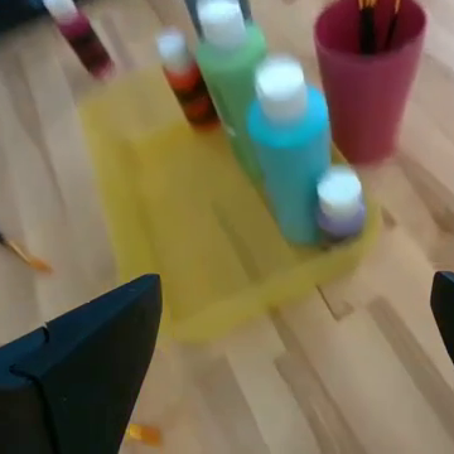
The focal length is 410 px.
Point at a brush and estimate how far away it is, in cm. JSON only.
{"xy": [39, 265], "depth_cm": 38.6}
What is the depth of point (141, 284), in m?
0.096
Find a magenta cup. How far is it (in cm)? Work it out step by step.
Position in the image: (367, 81)
Edge pixels: (322, 81), (413, 81)
Size in pixels = 413 - 322 = 91 px
Real size ≈ 6.4 cm
Distance from the camera = focal length × real size / size in pixels = 410 × 6.4 / 91 = 28.8 cm
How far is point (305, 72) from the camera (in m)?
0.445
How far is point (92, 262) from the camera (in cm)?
38.1
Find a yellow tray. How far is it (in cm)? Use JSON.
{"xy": [193, 232], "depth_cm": 37.7}
